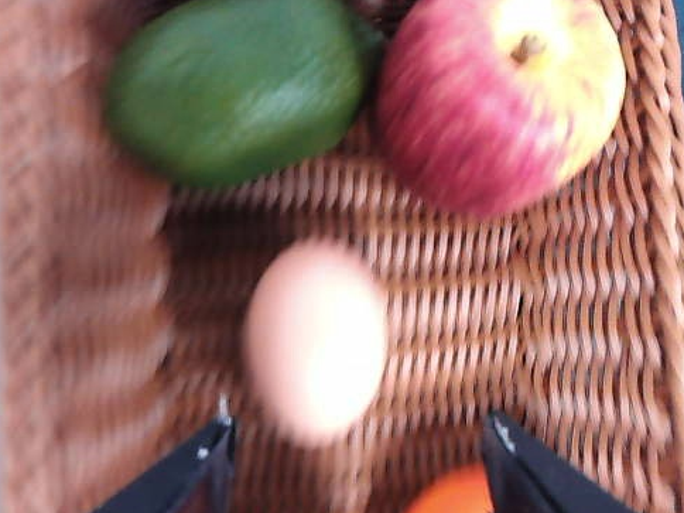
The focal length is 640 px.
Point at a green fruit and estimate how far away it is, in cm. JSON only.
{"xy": [242, 82], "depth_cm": 17.3}
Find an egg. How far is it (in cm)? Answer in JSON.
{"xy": [314, 322], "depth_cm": 18.8}
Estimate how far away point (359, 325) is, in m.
0.191
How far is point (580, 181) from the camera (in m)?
0.225
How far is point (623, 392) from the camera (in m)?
0.211
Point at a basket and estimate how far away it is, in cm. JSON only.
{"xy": [553, 314], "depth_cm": 23.4}
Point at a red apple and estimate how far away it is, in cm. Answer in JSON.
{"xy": [503, 81], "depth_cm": 17.0}
